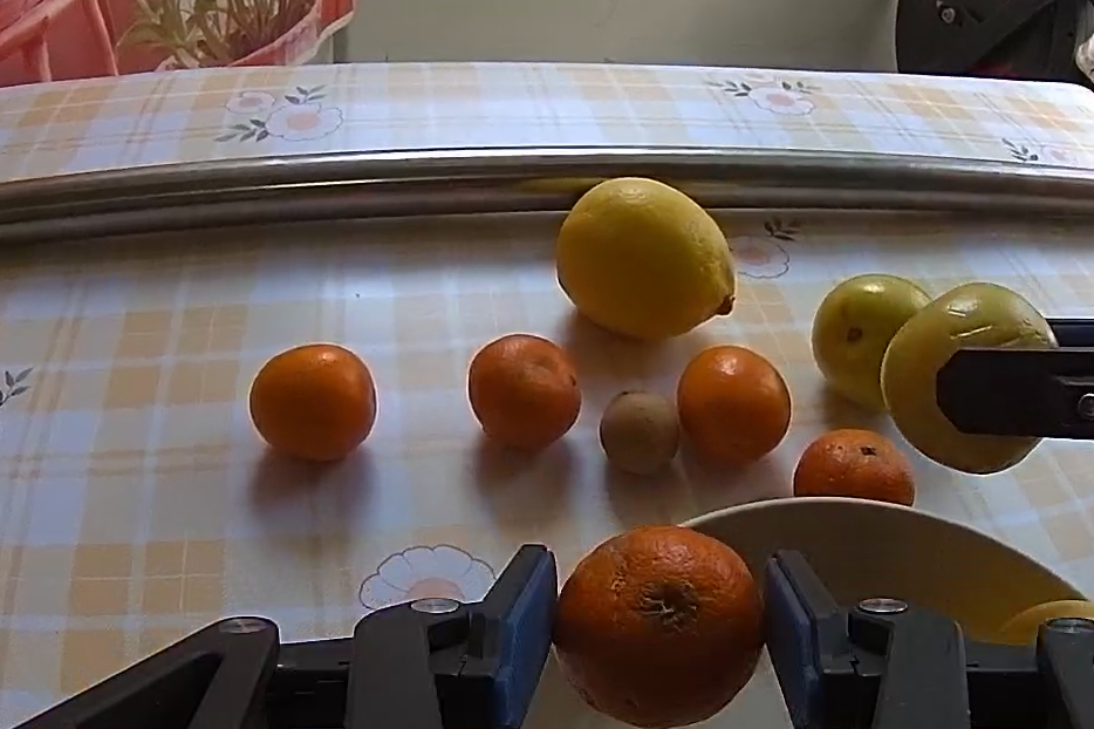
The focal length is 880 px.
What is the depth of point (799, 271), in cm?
37.0
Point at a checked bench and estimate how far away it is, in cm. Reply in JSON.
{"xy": [86, 388], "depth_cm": 25.5}
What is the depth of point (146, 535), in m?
0.22
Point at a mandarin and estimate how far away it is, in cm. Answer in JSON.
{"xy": [657, 624], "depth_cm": 13.8}
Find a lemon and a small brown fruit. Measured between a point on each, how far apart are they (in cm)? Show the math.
Lemon: pixel (645, 258), depth ≈ 29.2 cm
Small brown fruit: pixel (637, 431), depth ≈ 26.3 cm
Gap in the image plane ≈ 5.5 cm
Depth gap = 29.2 - 26.3 = 2.9 cm
Distance = √(gap in the image plane² + depth gap²) = √(5.5² + 2.9²) = 6.2 cm
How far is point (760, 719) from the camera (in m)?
0.21
